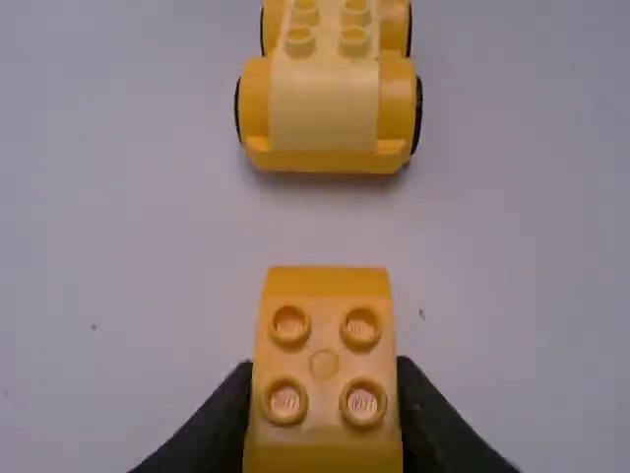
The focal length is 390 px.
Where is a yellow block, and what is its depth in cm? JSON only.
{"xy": [325, 398], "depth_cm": 7.9}
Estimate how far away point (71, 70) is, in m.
0.18
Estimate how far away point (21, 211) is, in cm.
13.5
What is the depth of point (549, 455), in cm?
9.1
